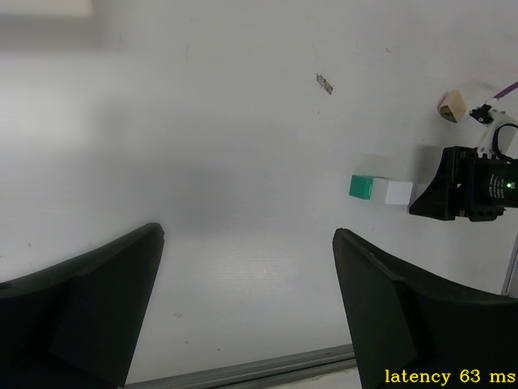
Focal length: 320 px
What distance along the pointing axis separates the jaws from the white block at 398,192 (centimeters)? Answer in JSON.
{"value_cm": 18.7}
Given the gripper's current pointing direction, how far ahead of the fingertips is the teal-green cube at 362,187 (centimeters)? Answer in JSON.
{"value_cm": 20.5}
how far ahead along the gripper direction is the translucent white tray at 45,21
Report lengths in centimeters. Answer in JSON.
{"value_cm": 14.1}
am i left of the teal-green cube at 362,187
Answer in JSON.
{"value": true}
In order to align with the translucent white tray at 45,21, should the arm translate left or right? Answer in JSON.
{"value": "left"}
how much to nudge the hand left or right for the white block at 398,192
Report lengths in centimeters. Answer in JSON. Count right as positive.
{"right_cm": 18.6}
